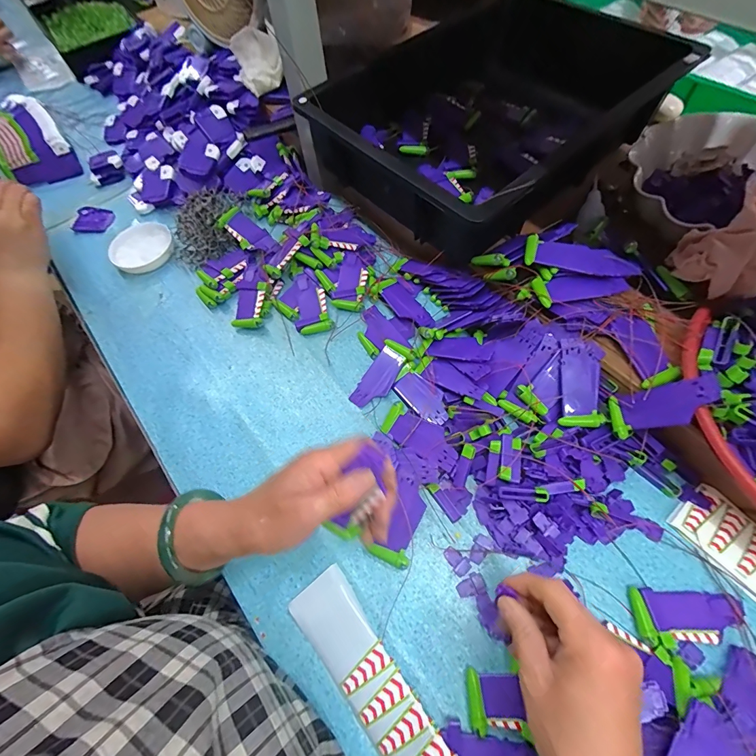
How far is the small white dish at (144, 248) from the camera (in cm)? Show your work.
Edges: (108, 248), (173, 248)
Real size ≈ 10.0 cm
Apparent size = 173 - 108 = 65 px
Focal length ≈ 380 px
Distance = focal length × real size / apparent size = 380 × 10.0 / 65 = 58.5 cm
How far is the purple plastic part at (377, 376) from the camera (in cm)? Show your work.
Edges: (396, 351), (359, 407)
Real size ≈ 8.0 cm
Apparent size = √((396 - 359)² + (407 - 351)²) = 67 px
Distance = focal length × real size / apparent size = 380 × 8.0 / 67 = 45.4 cm
